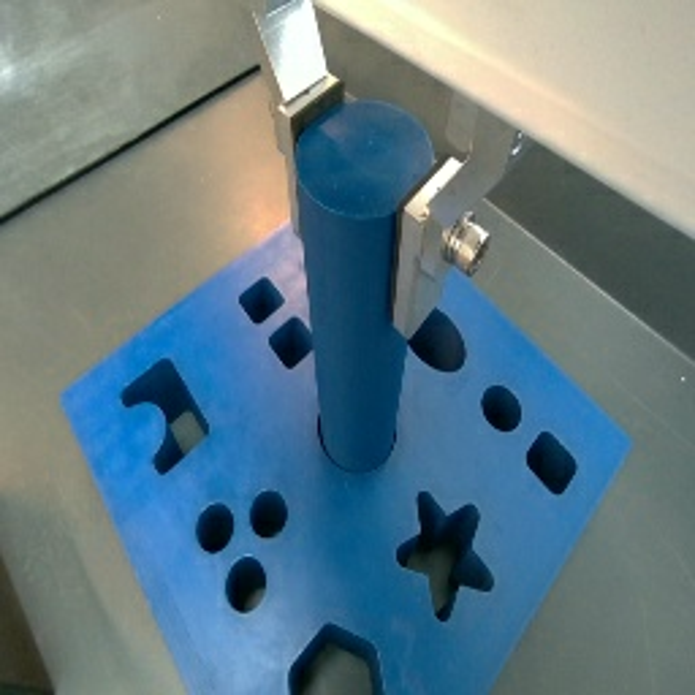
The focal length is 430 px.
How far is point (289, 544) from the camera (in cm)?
20.1
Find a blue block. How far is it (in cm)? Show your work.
Pixel: (460, 484)
Opposite edges: (162, 628), (531, 342)
Size in pixels = √((531 - 162)² + (628 - 342)²) = 467 px
Actual size ≈ 22.7 cm
Distance = focal length × actual size / size in pixels = 430 × 22.7 / 467 = 20.9 cm
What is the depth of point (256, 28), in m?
0.116
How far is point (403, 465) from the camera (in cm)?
22.0
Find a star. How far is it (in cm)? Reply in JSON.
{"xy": [443, 552], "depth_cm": 24.7}
